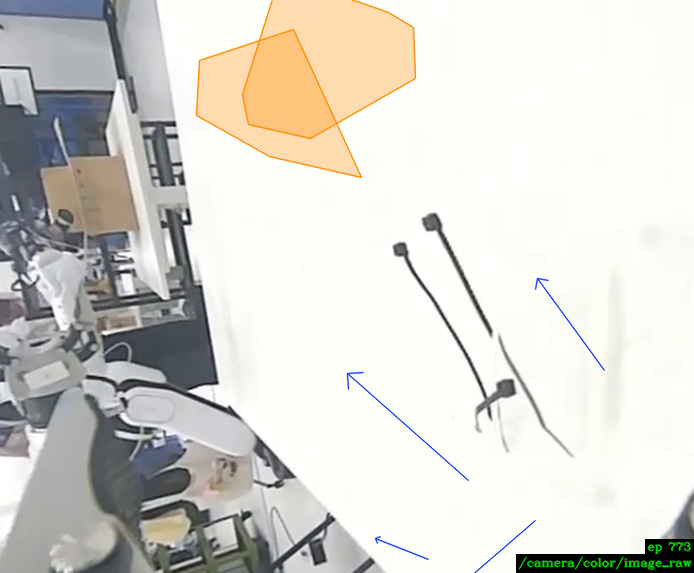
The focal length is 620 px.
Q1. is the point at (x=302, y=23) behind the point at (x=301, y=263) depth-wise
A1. No

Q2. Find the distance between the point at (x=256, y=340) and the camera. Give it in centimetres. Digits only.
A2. 61.9

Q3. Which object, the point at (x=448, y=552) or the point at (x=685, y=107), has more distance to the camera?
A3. point at (x=448, y=552)

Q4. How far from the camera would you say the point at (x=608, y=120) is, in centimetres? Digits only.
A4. 16.5

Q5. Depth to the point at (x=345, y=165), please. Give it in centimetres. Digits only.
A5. 34.3

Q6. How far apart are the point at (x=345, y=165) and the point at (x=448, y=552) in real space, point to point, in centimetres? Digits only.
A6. 22.1

